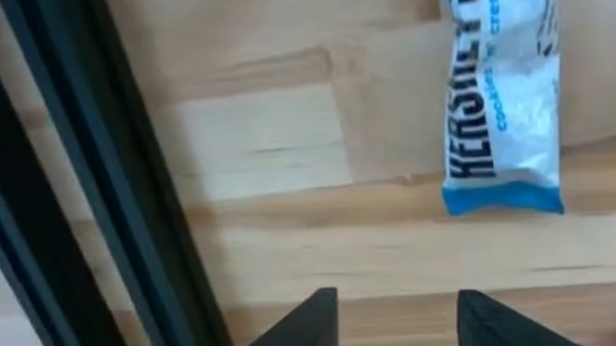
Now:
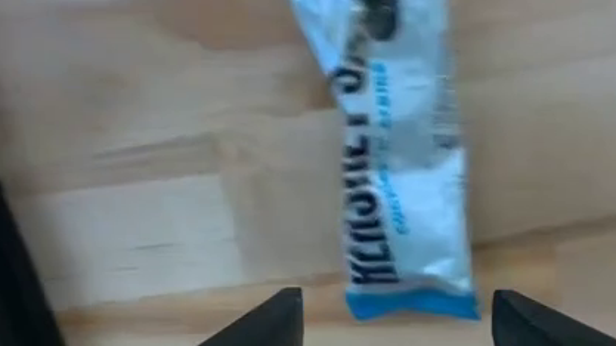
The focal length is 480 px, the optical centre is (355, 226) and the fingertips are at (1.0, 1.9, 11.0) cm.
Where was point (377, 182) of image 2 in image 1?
[483, 84]
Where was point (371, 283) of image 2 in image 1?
[469, 177]
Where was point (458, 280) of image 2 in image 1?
[549, 173]
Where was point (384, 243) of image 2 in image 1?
[486, 139]
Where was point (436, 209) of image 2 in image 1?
[533, 110]
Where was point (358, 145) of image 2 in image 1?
[469, 50]
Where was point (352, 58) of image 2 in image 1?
out of view
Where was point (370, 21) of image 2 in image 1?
out of view
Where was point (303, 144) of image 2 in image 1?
[410, 54]
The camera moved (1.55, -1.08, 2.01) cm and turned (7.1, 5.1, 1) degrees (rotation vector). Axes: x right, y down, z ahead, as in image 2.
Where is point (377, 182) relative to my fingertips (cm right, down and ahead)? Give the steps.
Same point in image 1: (483, 84)
Lens distortion: small
Without the rotation = (483, 84) rotated by (-7.1, -5.1, -1) degrees = (433, 147)
Parallax in x = 433 - 377 = 56 px
Pixels from centre = 433 - 355 = 78 px
Depth = (focal length × move right - pixels from centre × move ahead) / parallax = (480 × 1.55 - 78 × 2.01) / 56 = (744 - 156.78) / 56 = 587.22 / 56 = 10.5 cm
Right of the camera = (x - centre x) × depth / focal length = (377 - 355) × 10.5 / 480 = 0.5 cm
Down from the camera = (y - centre y) × depth / focal length = (182 - 226) × 10.5 / 480 = -1.0 cm
Offset = (right, down, depth) - fingertips = (0.5, -1.0, 10.5) - (1.0, 1.9, 11.0) = (-0.5, -2.9, -0.5) cm
Is that point where the fingertips would close? no
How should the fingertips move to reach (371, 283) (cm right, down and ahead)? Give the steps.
Same point in image 1: (469, 177)
Lens distortion: small
Without the rotation = (469, 177) rotated by (-7.1, -5.1, -1) degrees = (424, 235)
Parallax in x = 424 - 371 = 53 px
Pixels from centre = 424 - 355 = 69 px
Depth = (focal length × move right - pixels from centre × move ahead) / parallax = (480 × 1.55 - 69 × 2.01) / 53 = (744 - 138.69) / 53 = 605.31 / 53 = 11.4 cm
Right of the camera = (x - centre x) × depth / focal length = (371 - 355) × 11.4 / 480 = 0.4 cm
Down from the camera = (y - centre y) × depth / focal length = (283 - 226) × 11.4 / 480 = 1.4 cm
Offset = (right, down, depth) - fingertips = (0.4, 1.4, 11.4) - (1.0, 1.9, 11.0) = (-0.6, -0.5, 0.4) cm
Is that point where the fingertips would close? maybe
